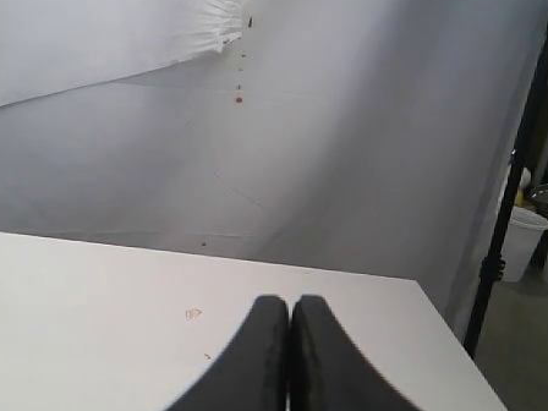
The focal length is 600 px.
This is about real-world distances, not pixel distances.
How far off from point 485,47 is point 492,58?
0.075ft

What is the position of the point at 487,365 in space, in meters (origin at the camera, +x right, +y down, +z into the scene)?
(0.773, 0.578, 2.189)

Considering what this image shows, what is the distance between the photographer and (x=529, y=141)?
3.352ft

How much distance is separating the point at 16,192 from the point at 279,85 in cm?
46.0

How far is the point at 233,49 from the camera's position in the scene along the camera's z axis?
96.1 cm

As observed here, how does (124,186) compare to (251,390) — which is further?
(124,186)

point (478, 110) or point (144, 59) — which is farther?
point (478, 110)

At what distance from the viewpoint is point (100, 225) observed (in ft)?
3.367

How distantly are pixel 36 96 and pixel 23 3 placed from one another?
13.5 cm

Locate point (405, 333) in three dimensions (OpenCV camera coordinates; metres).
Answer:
(0.140, 0.136, 0.641)

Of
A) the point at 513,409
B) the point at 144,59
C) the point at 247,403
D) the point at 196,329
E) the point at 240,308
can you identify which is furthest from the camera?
the point at 513,409

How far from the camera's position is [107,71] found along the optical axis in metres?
0.928

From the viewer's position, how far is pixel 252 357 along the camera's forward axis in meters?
0.090

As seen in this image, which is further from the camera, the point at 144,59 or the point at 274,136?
the point at 274,136

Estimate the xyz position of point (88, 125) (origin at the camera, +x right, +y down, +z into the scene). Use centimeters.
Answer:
(-29.3, -12.7, 96.1)

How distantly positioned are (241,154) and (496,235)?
463 millimetres

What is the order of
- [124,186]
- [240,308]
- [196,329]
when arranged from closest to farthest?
[196,329]
[240,308]
[124,186]

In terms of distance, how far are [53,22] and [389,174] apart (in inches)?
23.35

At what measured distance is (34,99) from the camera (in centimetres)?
93.5

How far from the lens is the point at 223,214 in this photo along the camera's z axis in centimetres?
104.8

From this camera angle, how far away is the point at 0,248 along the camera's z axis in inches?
25.43

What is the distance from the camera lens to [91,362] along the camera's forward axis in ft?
1.627

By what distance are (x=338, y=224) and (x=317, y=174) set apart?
0.104m
